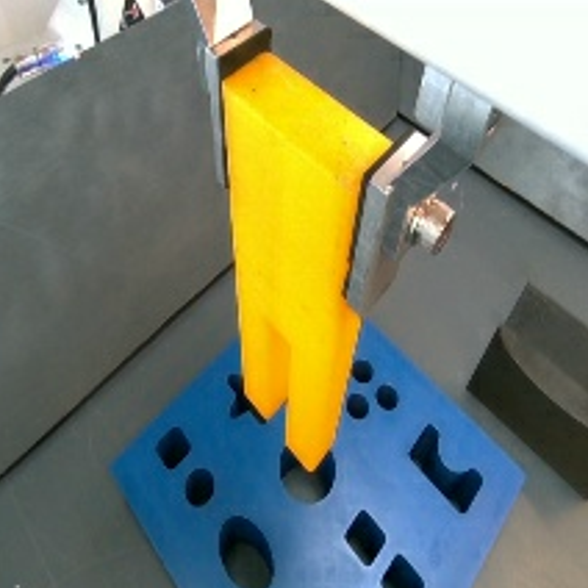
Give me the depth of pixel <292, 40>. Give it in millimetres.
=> 493
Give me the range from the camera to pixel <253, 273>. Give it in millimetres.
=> 172
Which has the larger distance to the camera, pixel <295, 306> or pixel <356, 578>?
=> pixel <356, 578>
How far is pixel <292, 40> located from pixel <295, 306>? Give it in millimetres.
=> 397
